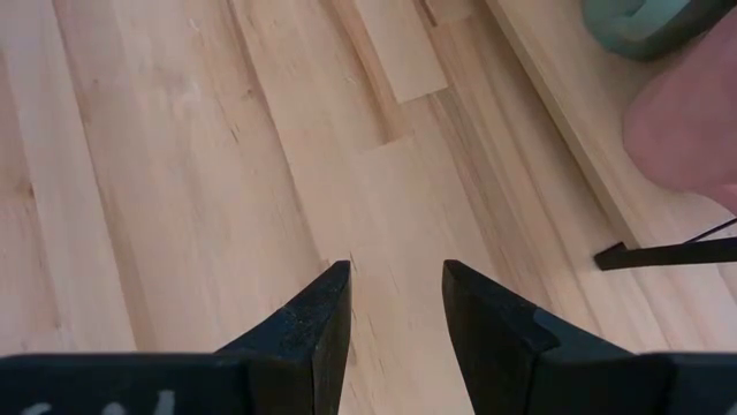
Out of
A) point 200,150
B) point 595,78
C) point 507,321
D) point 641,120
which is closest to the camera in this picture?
point 507,321

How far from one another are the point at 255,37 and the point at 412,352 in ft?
0.870

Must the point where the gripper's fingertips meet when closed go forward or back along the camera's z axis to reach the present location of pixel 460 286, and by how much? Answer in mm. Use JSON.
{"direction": "back", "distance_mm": 21}

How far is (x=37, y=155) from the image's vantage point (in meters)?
0.279

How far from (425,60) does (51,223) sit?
303 millimetres

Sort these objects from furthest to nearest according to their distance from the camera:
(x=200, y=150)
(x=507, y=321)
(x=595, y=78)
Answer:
(x=200, y=150) > (x=595, y=78) > (x=507, y=321)

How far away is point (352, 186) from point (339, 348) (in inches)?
7.74

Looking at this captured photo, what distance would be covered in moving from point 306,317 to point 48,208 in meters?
0.301

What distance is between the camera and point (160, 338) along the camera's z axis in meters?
0.255

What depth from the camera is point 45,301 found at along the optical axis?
259 millimetres

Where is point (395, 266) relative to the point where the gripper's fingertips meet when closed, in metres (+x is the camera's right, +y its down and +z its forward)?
(0.010, 0.022, 0.154)

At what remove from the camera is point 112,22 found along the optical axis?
11.74 inches

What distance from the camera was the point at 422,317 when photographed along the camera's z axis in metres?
0.256

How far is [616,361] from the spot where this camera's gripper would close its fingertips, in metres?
0.069

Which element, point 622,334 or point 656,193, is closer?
point 656,193

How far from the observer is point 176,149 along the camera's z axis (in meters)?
0.279

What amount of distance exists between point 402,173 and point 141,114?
20.4 centimetres

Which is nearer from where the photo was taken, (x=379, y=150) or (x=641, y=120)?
(x=641, y=120)

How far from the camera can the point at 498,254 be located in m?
0.264

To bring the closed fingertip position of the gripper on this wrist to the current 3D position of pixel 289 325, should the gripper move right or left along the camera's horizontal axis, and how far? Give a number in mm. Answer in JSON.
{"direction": "left", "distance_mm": 24}

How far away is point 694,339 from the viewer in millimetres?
253

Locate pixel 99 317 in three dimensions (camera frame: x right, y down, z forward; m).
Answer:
(-0.186, 0.075, 0.257)

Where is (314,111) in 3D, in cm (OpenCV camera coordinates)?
(-3.9, -7.5, 28.4)

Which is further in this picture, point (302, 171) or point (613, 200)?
point (302, 171)

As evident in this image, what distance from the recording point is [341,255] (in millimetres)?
264

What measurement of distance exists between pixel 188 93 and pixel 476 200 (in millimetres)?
233

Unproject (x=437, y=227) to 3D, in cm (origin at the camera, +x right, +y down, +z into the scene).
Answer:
(5.0, 1.3, 26.8)
